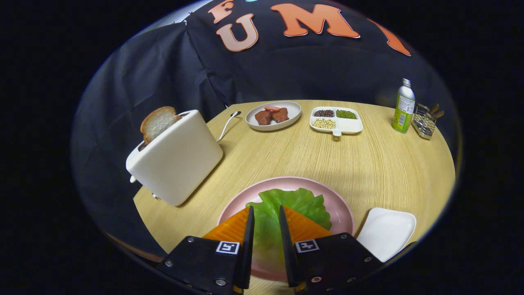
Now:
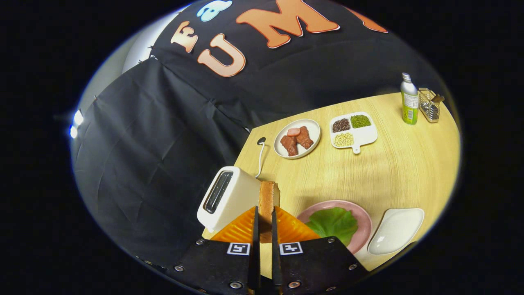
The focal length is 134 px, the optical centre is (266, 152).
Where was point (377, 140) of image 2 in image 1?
[361, 133]
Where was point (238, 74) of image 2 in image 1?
[243, 51]
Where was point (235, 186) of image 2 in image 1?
[181, 126]
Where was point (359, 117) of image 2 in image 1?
[345, 112]
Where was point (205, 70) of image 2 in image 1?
[216, 41]
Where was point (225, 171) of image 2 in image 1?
[182, 114]
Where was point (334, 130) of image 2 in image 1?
[315, 115]
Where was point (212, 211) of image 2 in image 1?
[143, 149]
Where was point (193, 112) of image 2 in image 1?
[185, 74]
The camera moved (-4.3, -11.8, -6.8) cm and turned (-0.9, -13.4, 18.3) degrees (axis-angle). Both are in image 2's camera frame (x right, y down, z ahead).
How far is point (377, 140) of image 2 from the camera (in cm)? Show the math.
In image 1: (361, 133)
Lens distortion: too large to triangulate
Depth: about 30.5 cm
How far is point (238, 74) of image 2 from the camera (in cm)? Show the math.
In image 1: (243, 51)
Lens distortion: too large to triangulate
Depth: about 67.0 cm
